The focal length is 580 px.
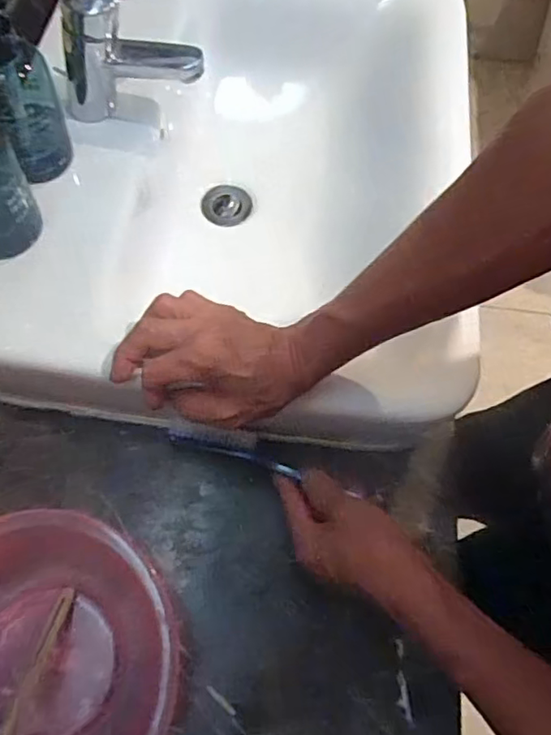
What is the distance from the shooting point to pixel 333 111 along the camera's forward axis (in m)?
0.63

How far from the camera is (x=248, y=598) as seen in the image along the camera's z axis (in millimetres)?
480

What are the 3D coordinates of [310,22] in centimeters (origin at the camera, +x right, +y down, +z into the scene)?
(3.8, -38.8, 62.9)

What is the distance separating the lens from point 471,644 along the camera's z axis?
349 millimetres

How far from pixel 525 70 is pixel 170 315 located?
1.42 meters

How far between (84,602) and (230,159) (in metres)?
0.46

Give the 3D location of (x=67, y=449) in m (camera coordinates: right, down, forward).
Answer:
(-0.184, 0.070, 0.515)

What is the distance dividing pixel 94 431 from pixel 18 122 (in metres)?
0.27

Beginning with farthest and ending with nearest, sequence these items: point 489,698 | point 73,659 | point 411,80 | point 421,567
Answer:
point 411,80 > point 73,659 > point 421,567 > point 489,698

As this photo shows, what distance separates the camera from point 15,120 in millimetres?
437

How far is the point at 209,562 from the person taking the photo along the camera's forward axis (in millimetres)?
487

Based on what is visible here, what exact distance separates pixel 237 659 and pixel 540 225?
1.233 ft

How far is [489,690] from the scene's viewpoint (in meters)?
0.34

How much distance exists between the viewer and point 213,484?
0.51 meters

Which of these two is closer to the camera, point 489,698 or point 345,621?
point 489,698

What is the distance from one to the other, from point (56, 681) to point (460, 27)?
0.71m

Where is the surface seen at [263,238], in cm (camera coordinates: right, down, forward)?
(-1.6, -15.0, 65.6)

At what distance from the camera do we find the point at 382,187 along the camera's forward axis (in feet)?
2.13

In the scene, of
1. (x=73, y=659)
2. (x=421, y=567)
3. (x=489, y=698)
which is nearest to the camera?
(x=489, y=698)

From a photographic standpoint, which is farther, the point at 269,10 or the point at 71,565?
the point at 269,10

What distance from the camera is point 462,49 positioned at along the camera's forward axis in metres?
0.61

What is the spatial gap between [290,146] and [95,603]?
0.49m

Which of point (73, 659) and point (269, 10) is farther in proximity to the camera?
point (269, 10)
